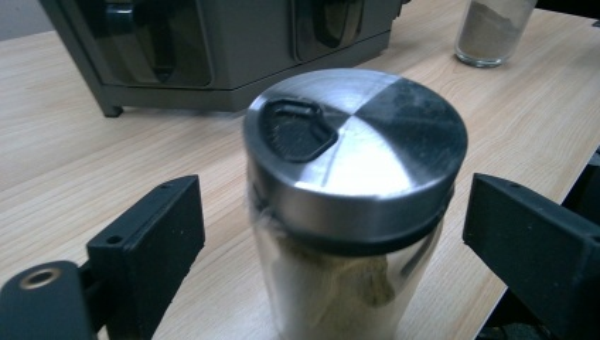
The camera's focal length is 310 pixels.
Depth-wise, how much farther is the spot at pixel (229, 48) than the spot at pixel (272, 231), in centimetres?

11.3

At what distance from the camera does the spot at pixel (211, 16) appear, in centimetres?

15.9

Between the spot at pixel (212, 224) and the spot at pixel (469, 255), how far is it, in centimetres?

11.5

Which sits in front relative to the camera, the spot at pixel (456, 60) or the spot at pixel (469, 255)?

spot at pixel (469, 255)

